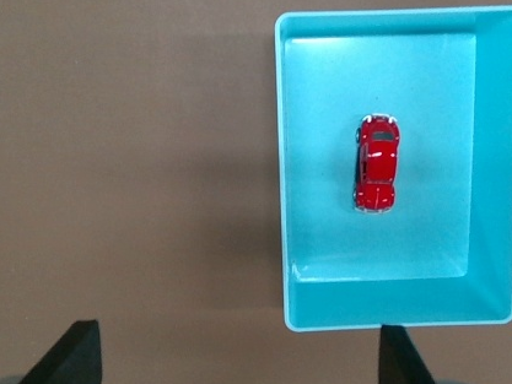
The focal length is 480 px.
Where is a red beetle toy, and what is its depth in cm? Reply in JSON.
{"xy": [376, 165], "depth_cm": 51.9}
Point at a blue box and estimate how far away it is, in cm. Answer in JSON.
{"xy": [402, 303], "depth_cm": 52.7}
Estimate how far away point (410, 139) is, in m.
0.56
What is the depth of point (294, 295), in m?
0.54
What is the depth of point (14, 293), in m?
0.59
